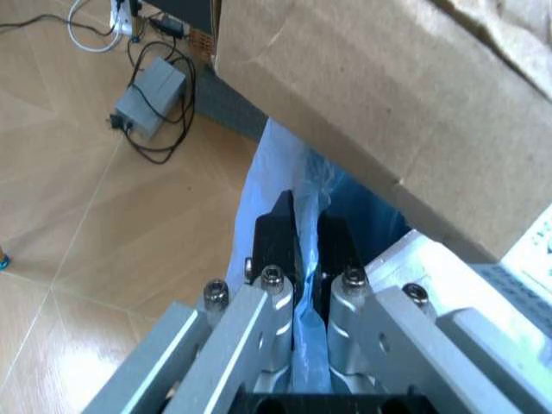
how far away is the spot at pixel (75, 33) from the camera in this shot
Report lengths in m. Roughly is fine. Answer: Looks like 1.05 meters.
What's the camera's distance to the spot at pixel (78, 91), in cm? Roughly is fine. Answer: 97 centimeters or so.
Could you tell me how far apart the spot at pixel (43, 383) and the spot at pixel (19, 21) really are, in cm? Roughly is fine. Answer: About 96 centimeters.
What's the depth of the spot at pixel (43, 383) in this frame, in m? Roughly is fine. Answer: 0.65 meters.
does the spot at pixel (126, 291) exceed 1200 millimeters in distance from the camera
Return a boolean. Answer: False
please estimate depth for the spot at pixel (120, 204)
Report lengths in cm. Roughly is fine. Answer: Estimated at 87 centimeters.
